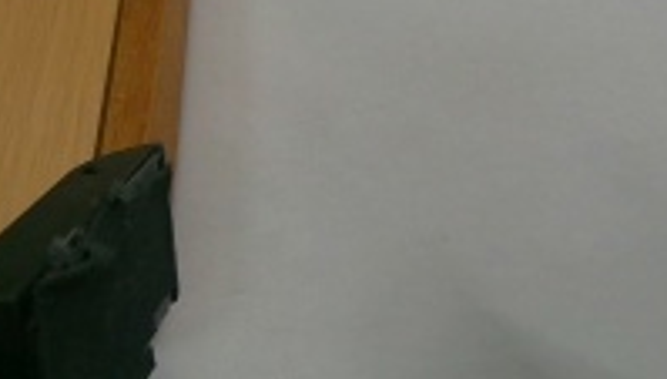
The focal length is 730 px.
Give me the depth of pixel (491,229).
149 mm

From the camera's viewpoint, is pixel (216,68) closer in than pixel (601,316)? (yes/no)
no

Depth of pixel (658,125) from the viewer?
158 mm

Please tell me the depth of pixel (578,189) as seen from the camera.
152 mm

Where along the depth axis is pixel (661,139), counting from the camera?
156 mm

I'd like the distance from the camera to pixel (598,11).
176 mm

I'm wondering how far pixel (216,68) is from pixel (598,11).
96 mm

